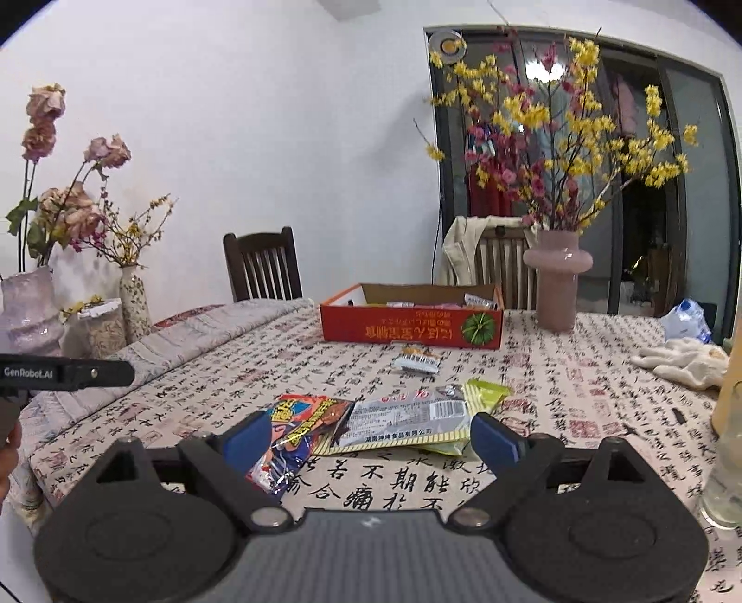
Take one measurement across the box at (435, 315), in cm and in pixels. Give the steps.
Physical size: about 31.8 cm
Opposite edges: (321, 315), (502, 316)
Size in the image = sqrt((502 - 321)^2 + (316 - 315)^2) = 181 px
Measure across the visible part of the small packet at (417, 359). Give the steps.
Physical size: about 6.0 cm
Opposite edges: (398, 356), (439, 363)
Size in the image = sqrt((439 - 398)^2 + (363 - 356)^2) = 42 px
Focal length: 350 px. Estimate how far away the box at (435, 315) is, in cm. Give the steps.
Depth = focal length * physical size / size in the image = 350 * 31.8 / 181 = 61.5 cm
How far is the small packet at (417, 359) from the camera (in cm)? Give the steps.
Depth = focal length * physical size / size in the image = 350 * 6.0 / 42 = 50.0 cm
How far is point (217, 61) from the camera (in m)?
0.894
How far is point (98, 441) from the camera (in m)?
0.319
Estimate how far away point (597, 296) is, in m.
2.025
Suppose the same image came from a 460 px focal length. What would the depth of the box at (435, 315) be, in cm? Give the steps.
Depth = focal length * physical size / size in the image = 460 * 31.8 / 181 = 80.8 cm
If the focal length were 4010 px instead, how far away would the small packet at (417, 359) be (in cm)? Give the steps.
Depth = focal length * physical size / size in the image = 4010 * 6.0 / 42 = 572.9 cm
